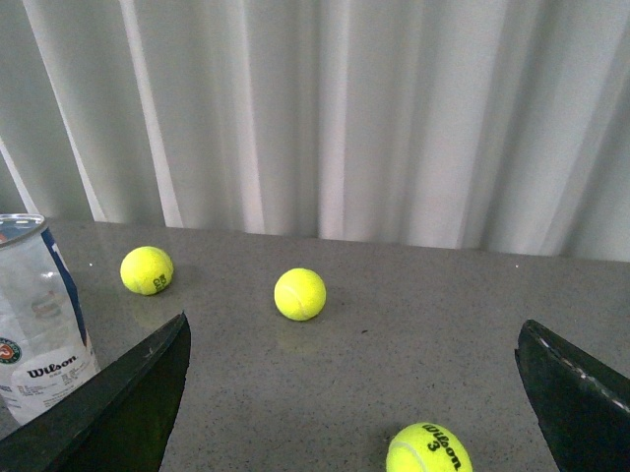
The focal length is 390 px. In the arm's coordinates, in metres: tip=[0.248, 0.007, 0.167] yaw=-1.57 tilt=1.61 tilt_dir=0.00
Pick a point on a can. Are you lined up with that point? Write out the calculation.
Can: pixel (46, 353)
Where the gripper would land if lowered straight down: below the image
Offset right in the image ≈ -0.223 m
Offset up in the image ≈ 0.150 m
Image right, in the arm's axes = (cos(yaw), sin(yaw)) = (cos(-1.57), sin(-1.57)) = (0.001, -1.000)
Image up, in the arm's axes = (-sin(yaw), cos(yaw)) = (1.000, 0.001)
Move = offset right · image right + offset up · image up = -0.223 · (0.001, -1.000) + 0.150 · (1.000, 0.001) = (0.150, 0.223) m
Target = tip + move = (0.248, 0.007) + (0.150, 0.223) = (0.398, 0.230) m
Length of the move = √(0.150² + 0.223²) = 0.269 m
Lined up (within 0.02 m)? 0.269 ≥ 0.02, so no
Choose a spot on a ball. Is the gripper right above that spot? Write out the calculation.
Ball: pixel (300, 289)
Where the gripper would land if lowered straight down: below the image
Offset right in the image ≈ -0.033 m
Offset up in the image ≈ 0.337 m
Image right, in the arm's axes = (cos(yaw), sin(yaw)) = (cos(-1.57), sin(-1.57)) = (0.001, -1.000)
Image up, in the arm's axes = (-sin(yaw), cos(yaw)) = (1.000, 0.001)
Move = offset right · image right + offset up · image up = -0.033 · (0.001, -1.000) + 0.337 · (1.000, 0.001) = (0.337, 0.033) m
Target = tip + move = (0.248, 0.007) + (0.337, 0.033) = (0.585, 0.040) m
Length of the move = √(0.337² + 0.033²) = 0.339 m
Lined up (within 0.02 m)? 0.339 ≥ 0.02, so no
